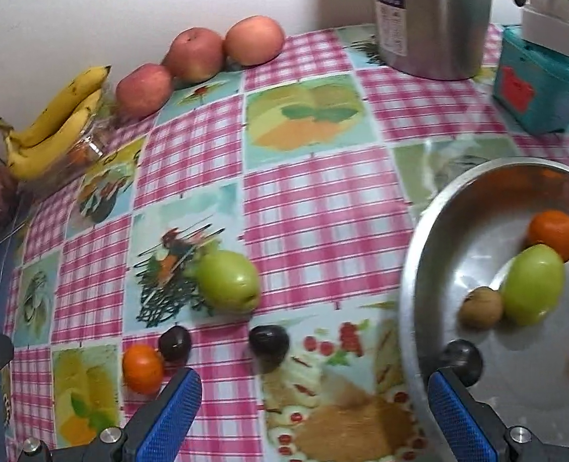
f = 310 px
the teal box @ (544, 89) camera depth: 17.1 cm.
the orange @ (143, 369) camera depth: 18.3 cm.
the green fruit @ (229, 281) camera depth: 18.7 cm.
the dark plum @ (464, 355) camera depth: 14.0 cm.
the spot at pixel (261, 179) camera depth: 26.3 cm.
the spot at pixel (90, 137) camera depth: 34.3 cm.
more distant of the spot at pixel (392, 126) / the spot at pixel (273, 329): The spot at pixel (392, 126).
